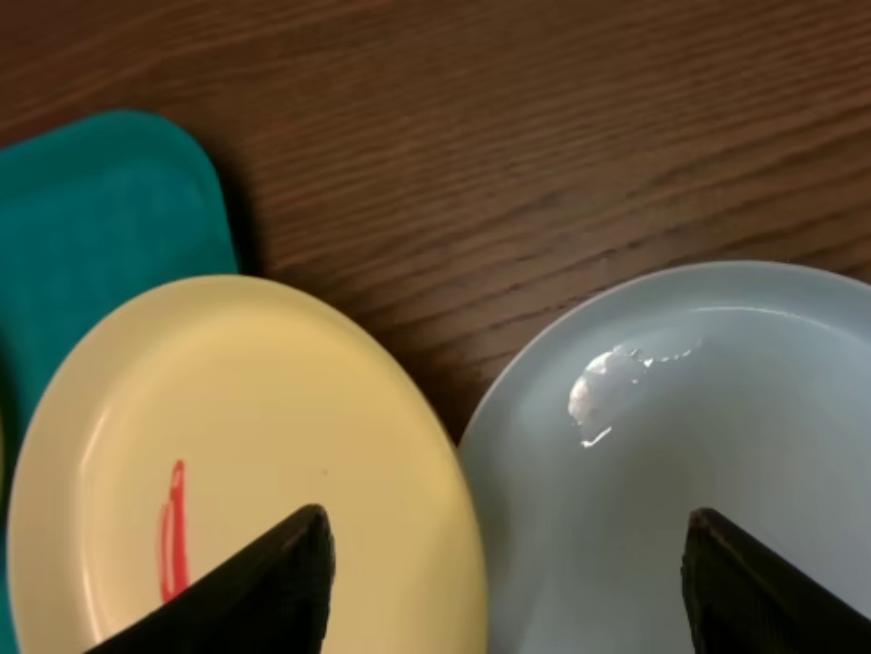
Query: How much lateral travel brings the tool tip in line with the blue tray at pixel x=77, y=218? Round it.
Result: 7 in to the left
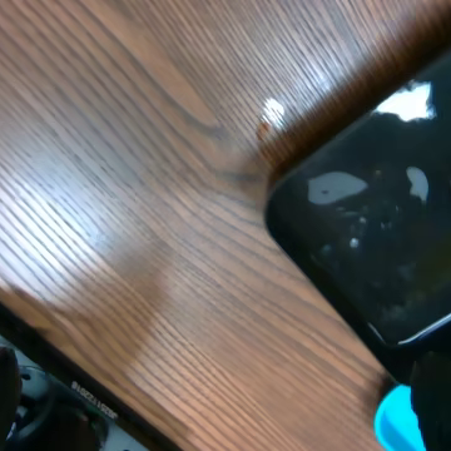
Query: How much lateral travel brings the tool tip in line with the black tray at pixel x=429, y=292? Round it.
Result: 6 in to the right
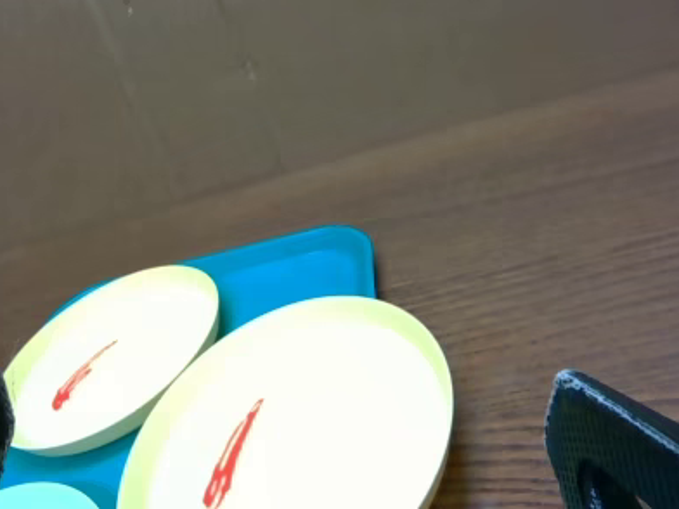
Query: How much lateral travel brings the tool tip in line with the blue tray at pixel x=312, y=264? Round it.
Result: 1 in to the right
